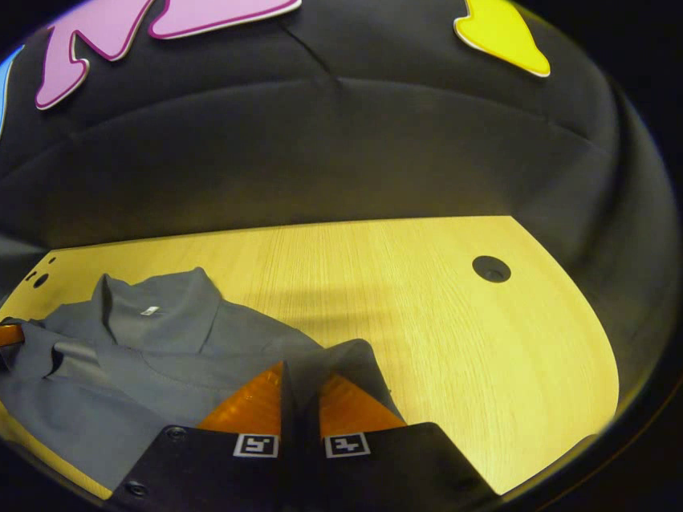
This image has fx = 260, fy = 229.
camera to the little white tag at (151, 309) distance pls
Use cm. 23.7 cm.
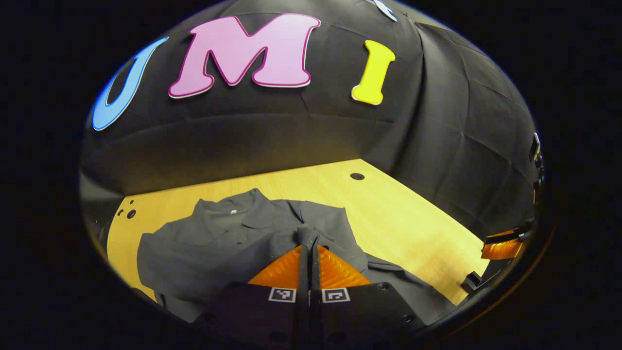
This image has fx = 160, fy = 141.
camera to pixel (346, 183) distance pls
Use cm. 49.9 cm.
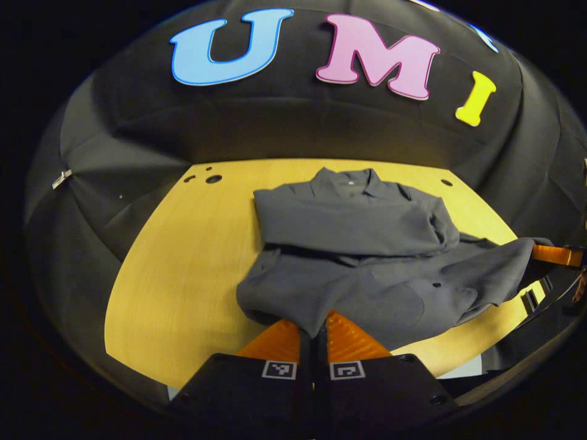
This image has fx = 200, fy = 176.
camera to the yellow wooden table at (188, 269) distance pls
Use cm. 30.7 cm.
